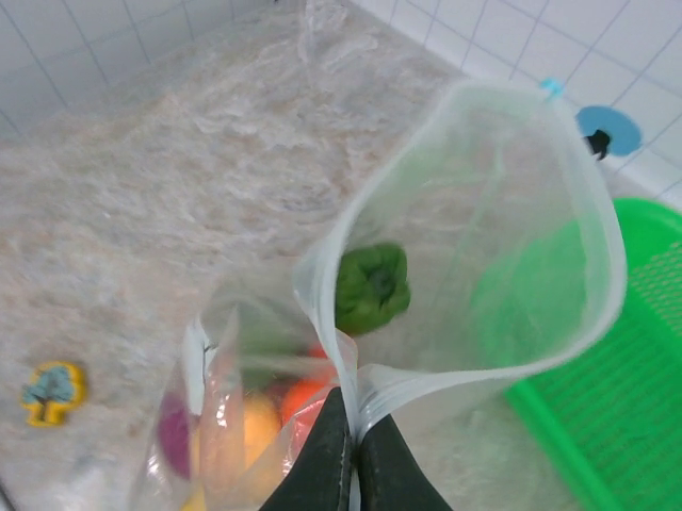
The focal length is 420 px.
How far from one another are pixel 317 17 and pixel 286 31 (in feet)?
0.21

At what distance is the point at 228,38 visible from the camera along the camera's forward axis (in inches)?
24.82

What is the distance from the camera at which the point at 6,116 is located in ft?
1.78

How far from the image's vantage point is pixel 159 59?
0.60 metres

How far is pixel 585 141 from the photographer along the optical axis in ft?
1.94

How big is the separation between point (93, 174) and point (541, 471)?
1.890 feet

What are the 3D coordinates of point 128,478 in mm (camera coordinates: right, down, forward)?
(-184, 189, 350)

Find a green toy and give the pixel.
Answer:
(370, 289)

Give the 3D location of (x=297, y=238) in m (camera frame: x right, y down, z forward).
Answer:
(-0.053, -0.019, 0.473)

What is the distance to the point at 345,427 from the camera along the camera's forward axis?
0.07 meters

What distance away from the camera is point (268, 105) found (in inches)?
22.40

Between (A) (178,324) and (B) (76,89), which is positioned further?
(B) (76,89)

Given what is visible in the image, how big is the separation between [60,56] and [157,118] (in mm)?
156

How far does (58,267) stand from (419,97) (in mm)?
504

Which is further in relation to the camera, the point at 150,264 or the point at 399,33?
the point at 399,33

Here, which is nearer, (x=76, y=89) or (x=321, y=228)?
(x=321, y=228)

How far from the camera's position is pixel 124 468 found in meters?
0.35

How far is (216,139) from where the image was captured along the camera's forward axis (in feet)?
1.75

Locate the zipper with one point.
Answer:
[611,280]
